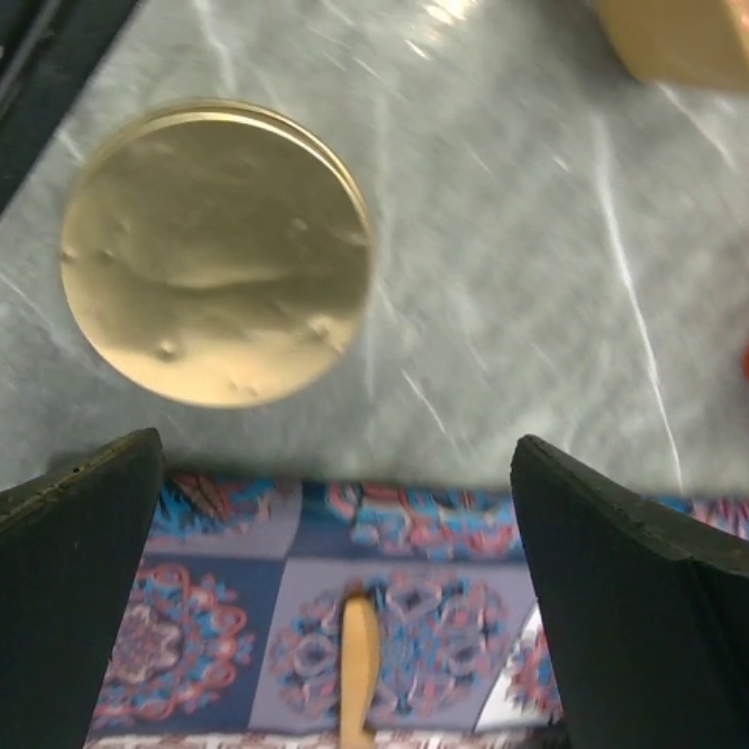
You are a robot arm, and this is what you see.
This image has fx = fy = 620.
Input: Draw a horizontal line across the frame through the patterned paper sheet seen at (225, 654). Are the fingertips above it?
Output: Yes
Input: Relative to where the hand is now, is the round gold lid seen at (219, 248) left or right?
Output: Left
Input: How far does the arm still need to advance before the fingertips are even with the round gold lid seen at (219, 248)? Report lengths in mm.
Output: 50 millimetres
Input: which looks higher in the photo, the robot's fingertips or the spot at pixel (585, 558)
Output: The robot's fingertips
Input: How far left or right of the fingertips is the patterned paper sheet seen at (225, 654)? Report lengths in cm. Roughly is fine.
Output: Left: 5 centimetres
